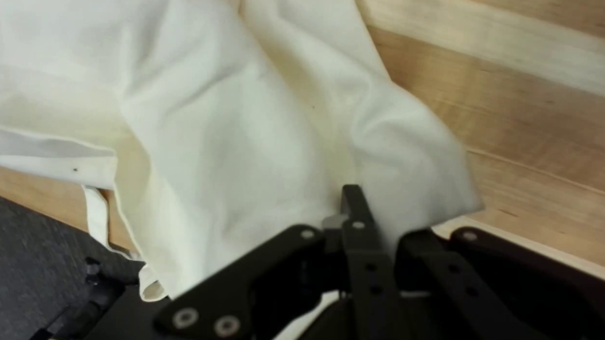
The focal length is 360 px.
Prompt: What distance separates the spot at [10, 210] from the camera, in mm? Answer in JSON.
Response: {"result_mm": 2292}

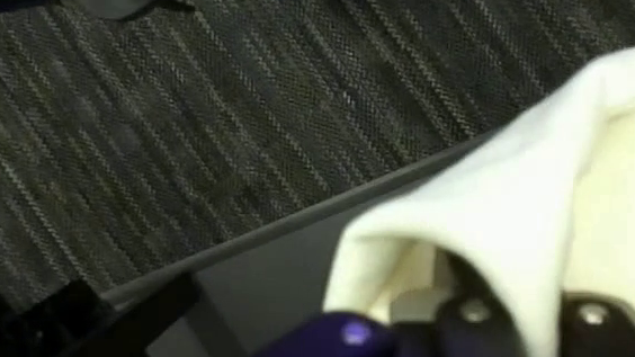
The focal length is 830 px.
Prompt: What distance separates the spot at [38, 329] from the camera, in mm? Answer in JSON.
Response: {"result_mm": 1182}

